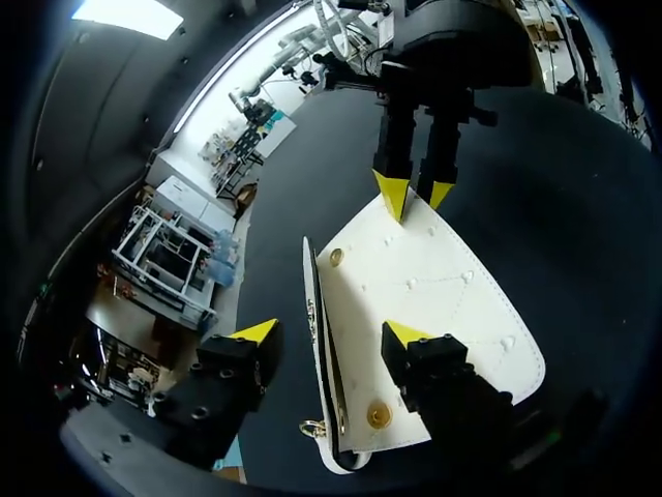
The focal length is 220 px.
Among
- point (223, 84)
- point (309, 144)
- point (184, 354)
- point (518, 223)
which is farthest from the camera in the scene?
point (223, 84)

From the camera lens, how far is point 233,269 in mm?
3151

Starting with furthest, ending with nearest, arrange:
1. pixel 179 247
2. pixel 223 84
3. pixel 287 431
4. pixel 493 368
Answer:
pixel 223 84 → pixel 179 247 → pixel 287 431 → pixel 493 368

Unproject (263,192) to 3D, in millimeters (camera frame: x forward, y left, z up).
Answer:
(846, 275, 221)

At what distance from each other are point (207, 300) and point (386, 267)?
3.586 m

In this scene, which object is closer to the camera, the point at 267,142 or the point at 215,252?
the point at 267,142

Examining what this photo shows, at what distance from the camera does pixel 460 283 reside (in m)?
0.112

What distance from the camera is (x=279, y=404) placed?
222 mm

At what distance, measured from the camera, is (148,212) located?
119.17 inches

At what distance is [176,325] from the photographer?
7.847 ft

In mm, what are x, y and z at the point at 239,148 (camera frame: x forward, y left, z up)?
(4474, 2143, 2297)

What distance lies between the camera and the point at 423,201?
16.1 cm

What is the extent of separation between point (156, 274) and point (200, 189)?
280.1 cm

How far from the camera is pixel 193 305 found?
263.2 cm

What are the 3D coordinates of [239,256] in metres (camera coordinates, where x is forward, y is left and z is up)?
(3.352, 1.483, -0.161)

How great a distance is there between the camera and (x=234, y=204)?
5095mm

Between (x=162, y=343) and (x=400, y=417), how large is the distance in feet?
14.939

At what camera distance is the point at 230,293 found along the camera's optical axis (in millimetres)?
2889

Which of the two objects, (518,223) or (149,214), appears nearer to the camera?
(518,223)

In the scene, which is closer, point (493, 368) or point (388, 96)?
point (493, 368)

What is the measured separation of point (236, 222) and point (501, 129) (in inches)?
210.64

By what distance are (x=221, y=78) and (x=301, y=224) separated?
5.877 meters
